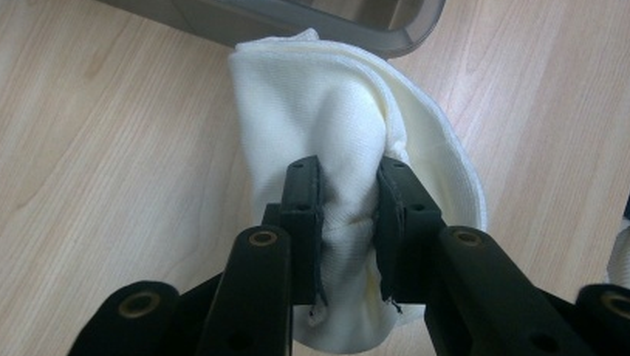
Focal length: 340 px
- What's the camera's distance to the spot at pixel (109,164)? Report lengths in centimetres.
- About 20.7 centimetres
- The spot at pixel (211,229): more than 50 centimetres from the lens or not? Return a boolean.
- False
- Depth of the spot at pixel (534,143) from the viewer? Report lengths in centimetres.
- About 21.7 centimetres
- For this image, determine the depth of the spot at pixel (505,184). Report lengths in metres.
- About 0.214 metres
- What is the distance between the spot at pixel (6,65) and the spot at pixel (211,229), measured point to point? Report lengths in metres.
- About 0.169 metres
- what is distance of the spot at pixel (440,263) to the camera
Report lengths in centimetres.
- About 7.1 centimetres
